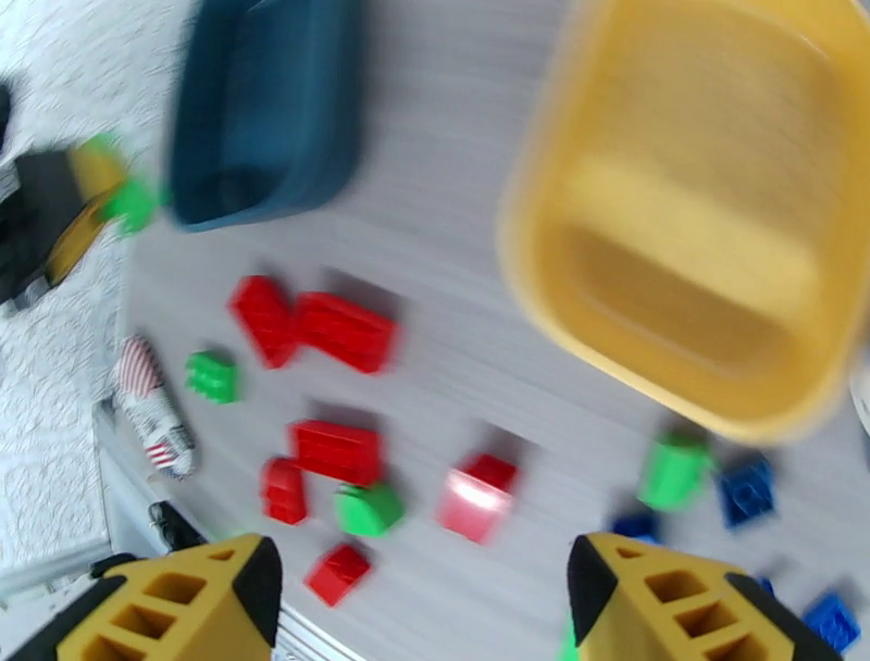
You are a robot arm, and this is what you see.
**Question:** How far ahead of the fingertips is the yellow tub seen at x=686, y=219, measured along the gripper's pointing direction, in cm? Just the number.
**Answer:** 15

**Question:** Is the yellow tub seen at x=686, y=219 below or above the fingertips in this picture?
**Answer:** above

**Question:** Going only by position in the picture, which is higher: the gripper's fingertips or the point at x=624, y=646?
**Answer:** the gripper's fingertips

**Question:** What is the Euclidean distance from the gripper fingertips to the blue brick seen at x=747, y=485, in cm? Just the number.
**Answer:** 19

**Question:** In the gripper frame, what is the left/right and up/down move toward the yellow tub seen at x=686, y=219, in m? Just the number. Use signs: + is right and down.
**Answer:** (+0.13, -0.05)

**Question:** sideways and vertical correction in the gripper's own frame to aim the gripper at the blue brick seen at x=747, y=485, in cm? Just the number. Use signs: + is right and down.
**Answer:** (+16, +7)

